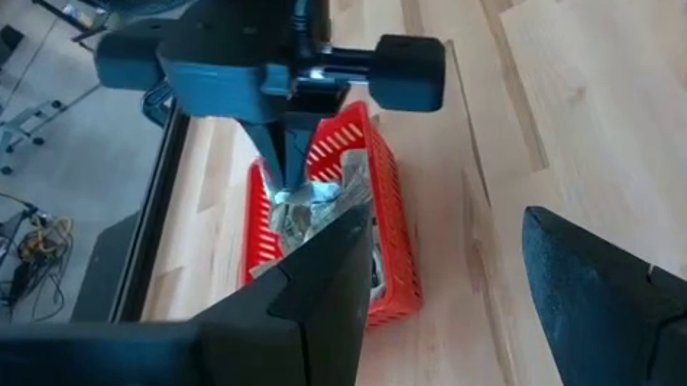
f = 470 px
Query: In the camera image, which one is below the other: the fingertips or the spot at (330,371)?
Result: The spot at (330,371)
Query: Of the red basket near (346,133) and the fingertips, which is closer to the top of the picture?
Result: The red basket near (346,133)
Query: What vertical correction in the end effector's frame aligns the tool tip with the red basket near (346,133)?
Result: 56 mm down
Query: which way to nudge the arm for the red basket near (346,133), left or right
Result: Left
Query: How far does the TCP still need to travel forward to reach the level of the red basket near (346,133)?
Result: 235 mm
